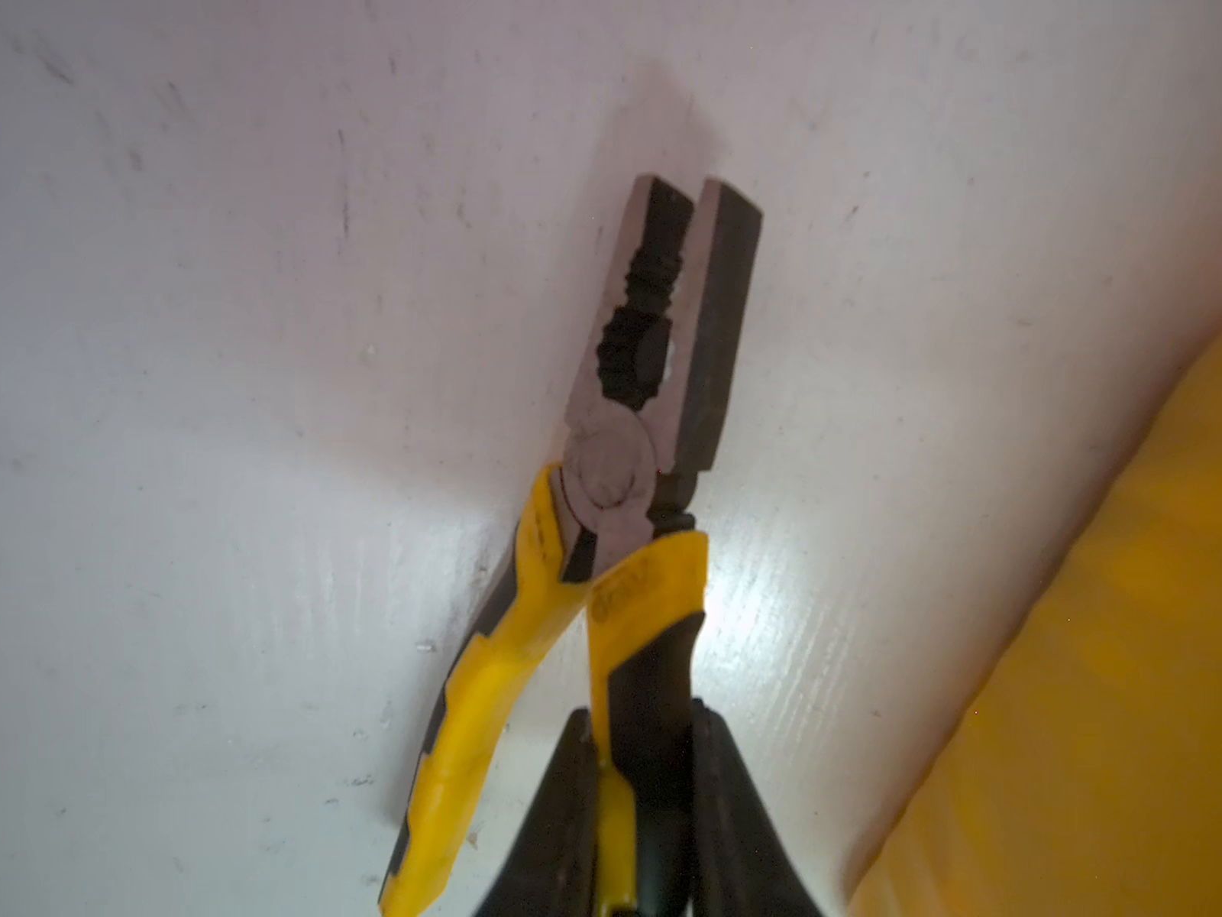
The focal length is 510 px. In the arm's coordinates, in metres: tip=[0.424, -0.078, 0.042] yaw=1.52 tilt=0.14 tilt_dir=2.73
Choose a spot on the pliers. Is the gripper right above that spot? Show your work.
Pliers: at (644, 832)
Spot straight below the gripper: (640, 740)
Error right in the picture ≈ 0.000 m
Error up in the picture ≈ 0.008 m (measured in the arm's xy plane; from this camera angle, the point appears below the landing spot)
Picture right, in the arm's axes = (cos(yaw), sin(yaw)) = (cos(1.52), sin(1.52)) = (0.051, 0.999)
Picture up, in the arm's axes = (-sin(yaw), cos(yaw)) = (-0.999, 0.051)
Move = error right * picture right + error up * picture up = 0.000 * (0.051, 0.999) + 0.008 * (-0.999, 0.051) = (-0.008, 0.000) m
Goal = tip + move = (0.424, -0.078) + (-0.008, 0.000) = (0.416, -0.078) m
Length of the move = sqrt((-0.008)^2 + 0.000^2) = 0.008 m
Lined up (within 0.02 m)? 0.008 < 0.02, so yes
